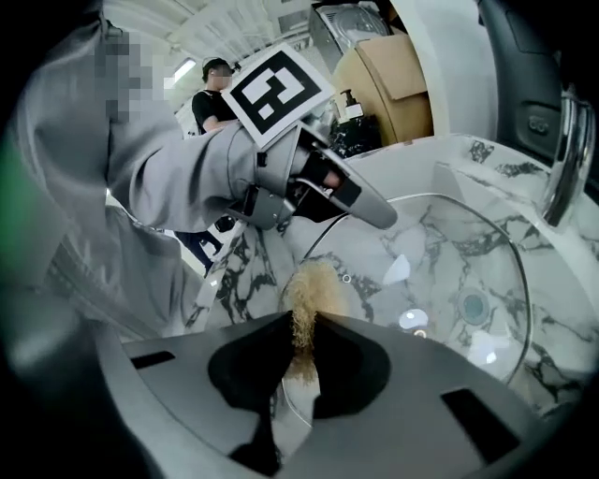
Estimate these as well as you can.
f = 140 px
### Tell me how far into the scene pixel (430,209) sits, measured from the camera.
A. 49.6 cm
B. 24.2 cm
B

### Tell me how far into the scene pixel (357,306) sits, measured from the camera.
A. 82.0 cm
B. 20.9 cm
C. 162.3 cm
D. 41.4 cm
B

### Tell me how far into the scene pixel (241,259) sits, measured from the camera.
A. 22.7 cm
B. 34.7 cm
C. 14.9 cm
C

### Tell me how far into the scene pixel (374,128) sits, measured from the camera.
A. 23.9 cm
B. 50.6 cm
B

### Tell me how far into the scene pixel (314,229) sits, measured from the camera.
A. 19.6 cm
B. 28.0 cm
B

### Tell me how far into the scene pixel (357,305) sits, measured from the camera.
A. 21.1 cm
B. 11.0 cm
A

